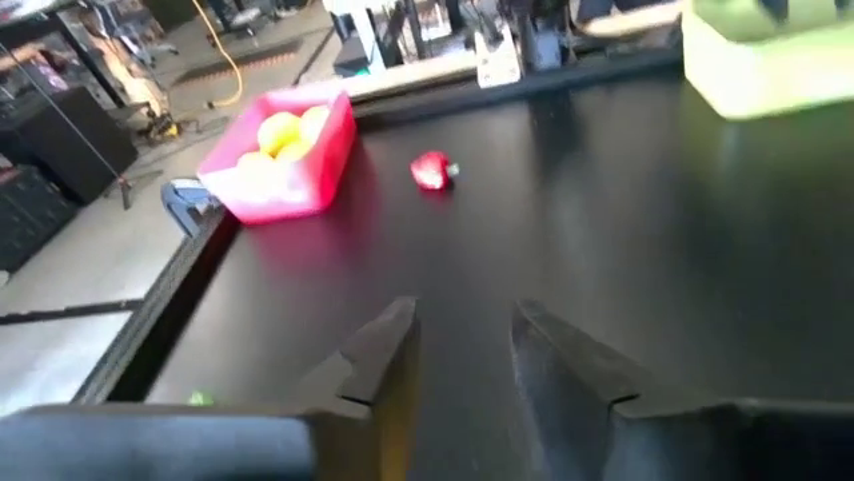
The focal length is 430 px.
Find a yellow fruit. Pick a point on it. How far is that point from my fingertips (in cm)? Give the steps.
Where the fingertips would meet: at (469, 319), depth ≈ 11.0 cm
Yellow fruit: at (280, 127), depth ≈ 51.5 cm
Forward = object depth − fingertip depth = 51.5 − 11.0 = 40.5 cm
Right of the fingertips ≈ -18.8 cm
Down from the fingertips ≈ -15.8 cm
Total distance = √(forward² + right² + down²) = √(40.5² + (-18.8)² + (-15.8)²) = 47.4 cm
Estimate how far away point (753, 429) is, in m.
0.04
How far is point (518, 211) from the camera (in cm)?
36.4
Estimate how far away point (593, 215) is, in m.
0.34
